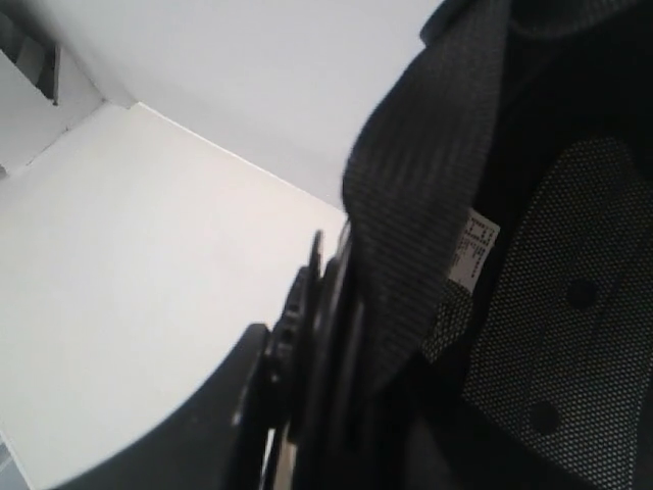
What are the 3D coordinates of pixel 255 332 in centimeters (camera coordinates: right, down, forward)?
(-1.5, 2.3, 10.9)

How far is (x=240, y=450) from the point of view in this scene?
0.070m

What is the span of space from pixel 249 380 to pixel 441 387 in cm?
3.3

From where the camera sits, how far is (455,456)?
6.7 cm

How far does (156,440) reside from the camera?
0.230 ft

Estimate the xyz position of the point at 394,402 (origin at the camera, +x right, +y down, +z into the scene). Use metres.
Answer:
(0.012, 0.031, 0.087)

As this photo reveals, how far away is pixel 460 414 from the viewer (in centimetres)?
7.9

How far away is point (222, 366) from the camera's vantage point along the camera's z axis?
9.4cm

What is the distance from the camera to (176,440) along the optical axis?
0.070 metres

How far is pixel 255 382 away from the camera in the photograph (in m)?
0.089

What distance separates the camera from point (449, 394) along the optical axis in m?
0.086

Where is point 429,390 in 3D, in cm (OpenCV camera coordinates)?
(1.8, 2.8, 8.6)

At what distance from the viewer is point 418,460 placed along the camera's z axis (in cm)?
7.0
